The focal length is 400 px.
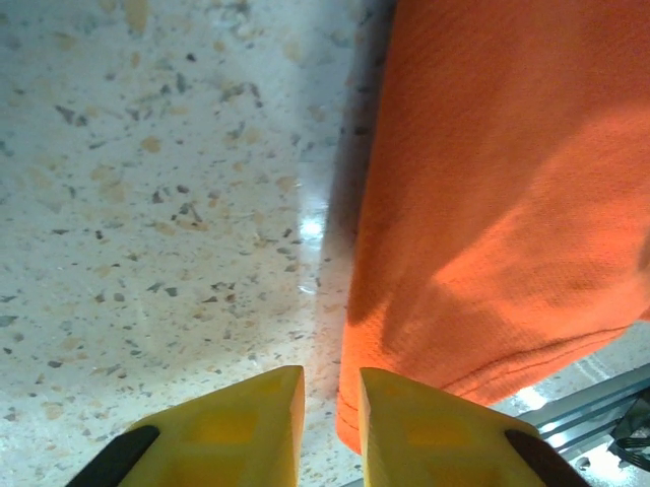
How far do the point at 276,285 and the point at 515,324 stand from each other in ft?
0.227

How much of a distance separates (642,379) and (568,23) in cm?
28.4

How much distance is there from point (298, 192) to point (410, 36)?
0.036m

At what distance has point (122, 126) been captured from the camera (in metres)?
0.063

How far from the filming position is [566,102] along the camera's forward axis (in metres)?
0.080

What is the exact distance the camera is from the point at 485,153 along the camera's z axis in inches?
3.05

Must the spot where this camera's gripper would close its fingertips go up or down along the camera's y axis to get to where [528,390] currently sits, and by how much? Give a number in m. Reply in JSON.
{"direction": "down", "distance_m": 0.036}

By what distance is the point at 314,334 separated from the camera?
10.6 centimetres

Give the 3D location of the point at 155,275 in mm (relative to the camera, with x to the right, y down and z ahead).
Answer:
(-34, 6, 79)

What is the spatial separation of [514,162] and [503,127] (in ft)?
0.034

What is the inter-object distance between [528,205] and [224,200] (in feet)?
0.226

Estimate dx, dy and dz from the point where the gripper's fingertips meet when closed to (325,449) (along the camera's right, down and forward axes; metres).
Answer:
(-0.001, 0.039, 0.046)

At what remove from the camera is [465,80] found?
6.7 centimetres

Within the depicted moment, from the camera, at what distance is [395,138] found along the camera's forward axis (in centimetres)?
6.8

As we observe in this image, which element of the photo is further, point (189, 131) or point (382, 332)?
point (382, 332)

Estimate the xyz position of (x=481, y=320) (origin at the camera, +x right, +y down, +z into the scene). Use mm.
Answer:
(42, 21, 106)

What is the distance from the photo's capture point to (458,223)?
0.084 meters

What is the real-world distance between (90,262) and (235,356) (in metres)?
0.042

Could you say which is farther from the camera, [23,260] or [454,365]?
[454,365]

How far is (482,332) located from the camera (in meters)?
0.108

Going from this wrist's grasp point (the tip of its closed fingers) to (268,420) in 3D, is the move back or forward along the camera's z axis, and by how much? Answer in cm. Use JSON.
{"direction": "back", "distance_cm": 2.7}

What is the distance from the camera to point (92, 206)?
6.7cm

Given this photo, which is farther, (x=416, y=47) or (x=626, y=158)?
(x=626, y=158)

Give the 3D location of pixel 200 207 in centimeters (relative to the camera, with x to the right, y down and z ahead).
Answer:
(-2.4, -0.7, 7.5)

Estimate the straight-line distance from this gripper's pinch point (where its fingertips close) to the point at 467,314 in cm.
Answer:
4.1
